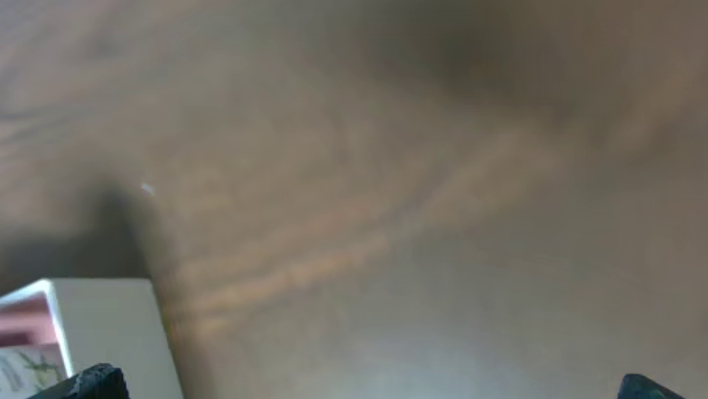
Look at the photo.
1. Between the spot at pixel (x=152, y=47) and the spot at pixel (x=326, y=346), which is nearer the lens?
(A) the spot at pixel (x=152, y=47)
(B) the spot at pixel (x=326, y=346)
B
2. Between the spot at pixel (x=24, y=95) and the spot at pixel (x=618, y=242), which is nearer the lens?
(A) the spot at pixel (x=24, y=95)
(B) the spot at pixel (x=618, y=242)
B
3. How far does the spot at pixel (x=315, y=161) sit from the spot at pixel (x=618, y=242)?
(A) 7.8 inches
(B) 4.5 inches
A
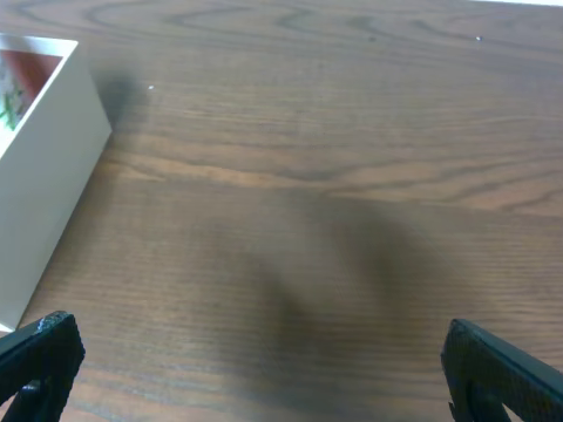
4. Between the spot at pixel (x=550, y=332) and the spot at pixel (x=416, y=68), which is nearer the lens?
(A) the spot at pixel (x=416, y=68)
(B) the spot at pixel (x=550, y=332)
B
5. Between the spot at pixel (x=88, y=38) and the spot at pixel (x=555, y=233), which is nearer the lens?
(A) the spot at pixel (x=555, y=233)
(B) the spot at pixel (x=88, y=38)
A
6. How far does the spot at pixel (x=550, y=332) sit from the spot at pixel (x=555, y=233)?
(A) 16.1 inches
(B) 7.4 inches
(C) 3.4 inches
C
